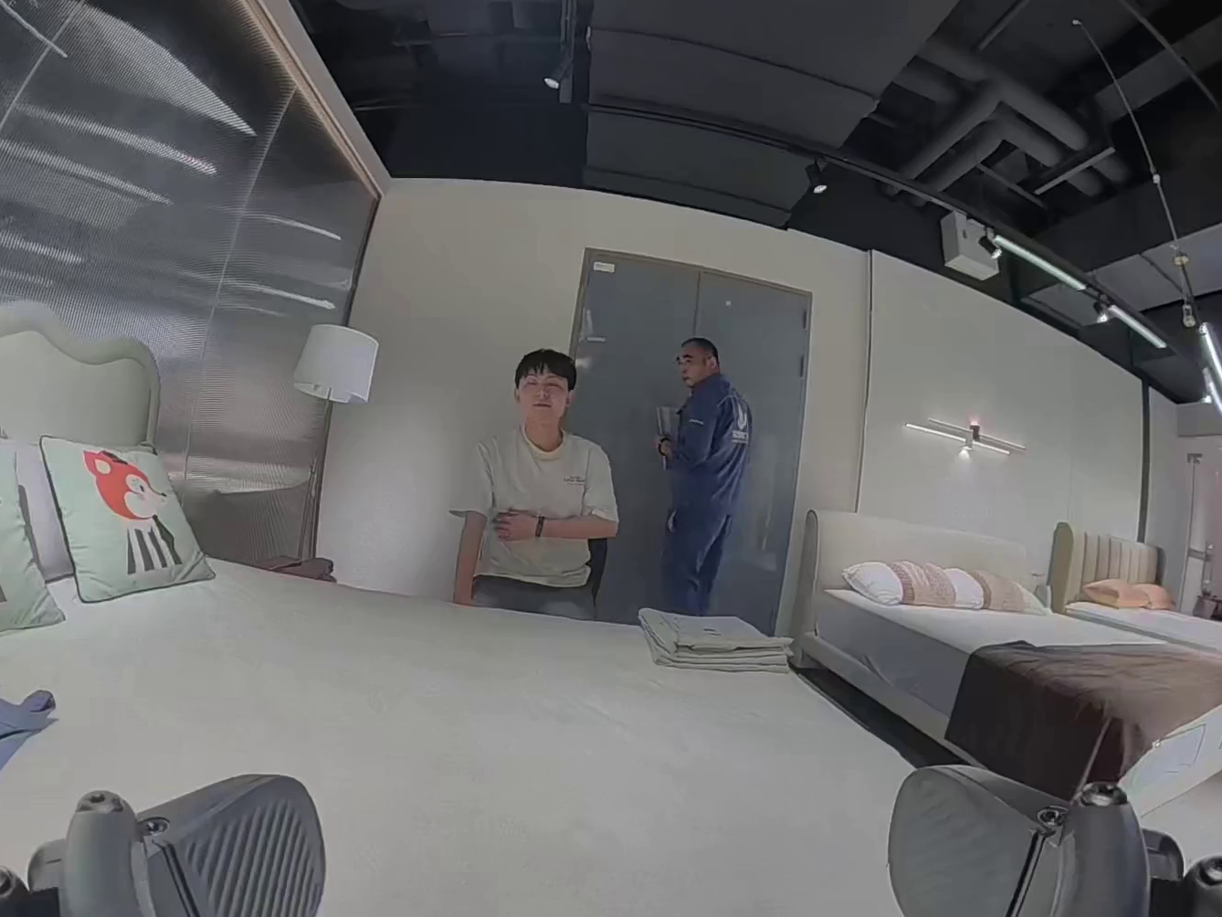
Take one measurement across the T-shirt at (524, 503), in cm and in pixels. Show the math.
Actual size ≈ 44.6 cm
Endpoints: (466, 495), (617, 518)
Apparent size = √((617 - 466)² + (518 - 495)²) = 153 px
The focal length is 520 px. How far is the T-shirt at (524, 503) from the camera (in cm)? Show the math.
Depth = focal length × actual size / apparent size = 520 × 44.6 / 153 = 151.6 cm
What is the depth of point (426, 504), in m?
2.744
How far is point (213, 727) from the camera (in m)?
0.452
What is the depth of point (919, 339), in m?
3.001
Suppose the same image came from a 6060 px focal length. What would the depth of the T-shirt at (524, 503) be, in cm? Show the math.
Depth = focal length × actual size / apparent size = 6060 × 44.6 / 153 = 1766.5 cm
